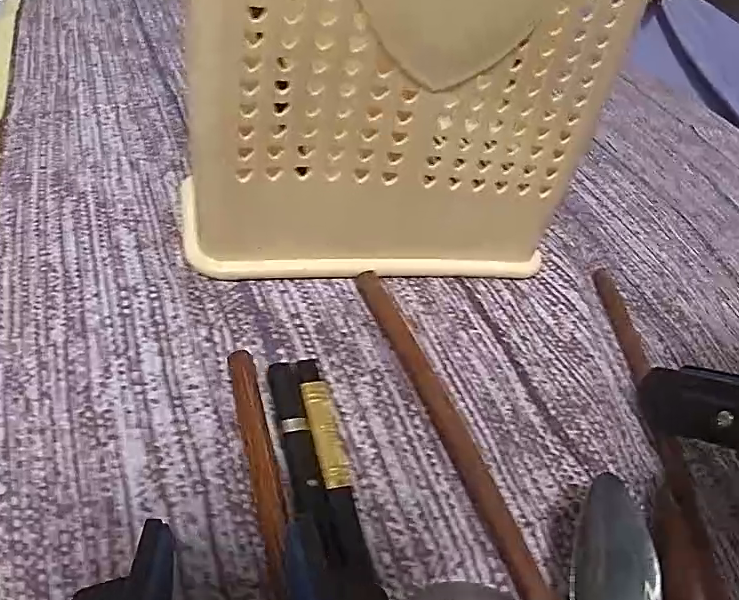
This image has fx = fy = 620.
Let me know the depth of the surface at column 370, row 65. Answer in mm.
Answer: About 156 millimetres.
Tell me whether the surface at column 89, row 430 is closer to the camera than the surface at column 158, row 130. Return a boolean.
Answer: True
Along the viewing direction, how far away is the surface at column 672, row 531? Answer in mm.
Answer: About 152 millimetres.
